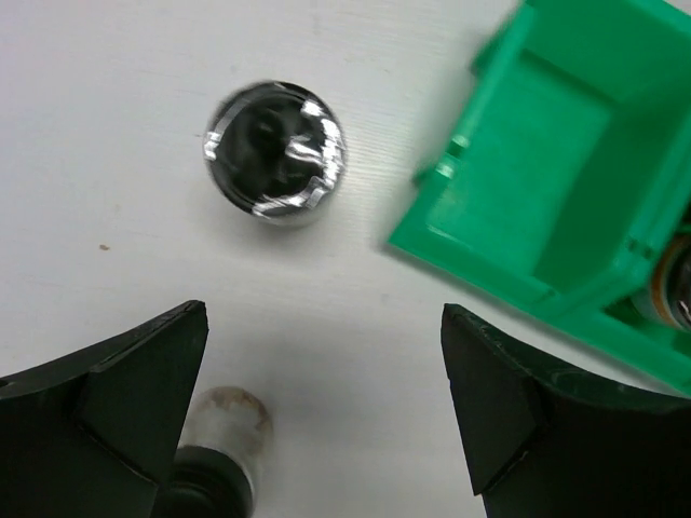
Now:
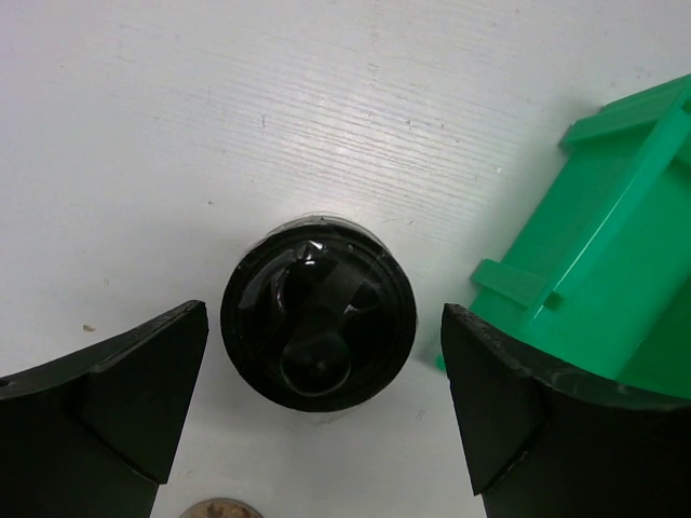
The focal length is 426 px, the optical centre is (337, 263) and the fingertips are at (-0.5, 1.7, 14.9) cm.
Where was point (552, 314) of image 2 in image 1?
[455, 157]
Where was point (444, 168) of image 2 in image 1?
[379, 93]
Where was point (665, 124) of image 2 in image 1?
[514, 26]
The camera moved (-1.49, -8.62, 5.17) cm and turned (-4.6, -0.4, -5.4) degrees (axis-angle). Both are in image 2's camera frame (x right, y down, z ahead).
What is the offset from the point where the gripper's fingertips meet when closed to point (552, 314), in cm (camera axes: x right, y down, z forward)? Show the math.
Match in image 1: (455, 157)
Lens distortion: small
Corrected for the turn = (455, 157) rotated by (4.6, 0.4, 5.4) degrees = (472, 132)
Parallax in y = 132 - 314 = -182 px
Pixels from centre = 132 - 263 = -131 px
Depth = (focal length * move down - pixels from centre * move ahead) / parallax = (426 * (-8.62) - (-131) * 5.17) / (-182) = (-3672.12 - (-677.27)) / (-182) = -2994.85 / (-182) = 16.5 cm
Right of the camera = (x - centre x) * depth / focal length = (552 - 337) * 16.5 / 426 = 8.3 cm
Down from the camera = (y - centre y) * depth / focal length = (314 - 263) * 16.5 / 426 = 2.0 cm
From the fingertips = (right, down, depth) - fingertips = (8.3, 2.0, 16.5) - (-0.5, 1.7, 14.9) = (8.8, 0.3, 1.6) cm
Would closing now pinch that exact spot? no
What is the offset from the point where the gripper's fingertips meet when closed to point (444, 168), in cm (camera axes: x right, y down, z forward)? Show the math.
Match in image 1: (379, 93)
Lens distortion: small
Corrected for the turn = (379, 93) rotated by (4.6, 0.4, 5.4) degrees = (402, 57)
Parallax in y = 57 - 168 = -111 px
Pixels from centre = 57 - 263 = -206 px
Depth = (focal length * move down - pixels from centre * move ahead) / parallax = (426 * (-8.62) - (-206) * 5.17) / (-111) = (-3672.12 - (-1065.02)) / (-111) = -2607.1 / (-111) = 23.5 cm
Right of the camera = (x - centre x) * depth / focal length = (444 - 337) * 23.5 / 426 = 5.9 cm
Down from the camera = (y - centre y) * depth / focal length = (168 - 263) * 23.5 / 426 = -5.2 cm
From the fingertips = (right, down, depth) - fingertips = (5.9, -5.2, 23.5) - (-0.5, 1.7, 14.9) = (6.4, -6.9, 8.6) cm
Would closing now pinch that exact spot? no
